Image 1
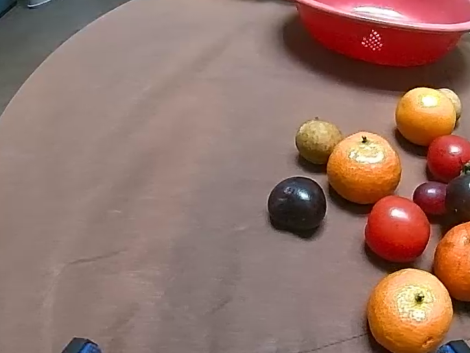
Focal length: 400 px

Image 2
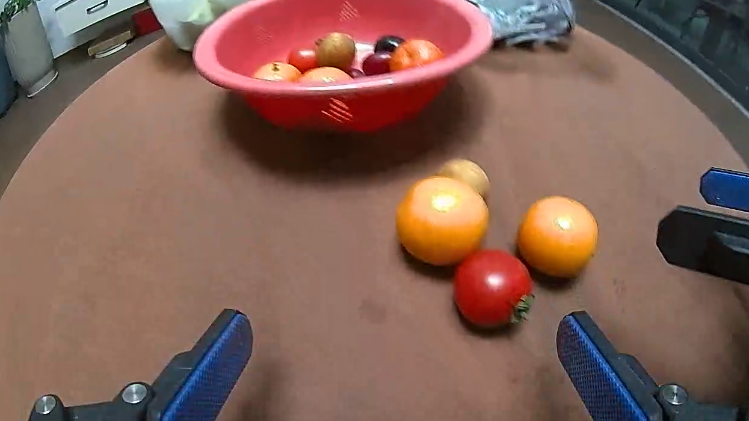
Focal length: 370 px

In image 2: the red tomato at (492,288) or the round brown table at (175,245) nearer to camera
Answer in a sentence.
Of the red tomato at (492,288) and the round brown table at (175,245), the one in front from the camera's view is the red tomato.
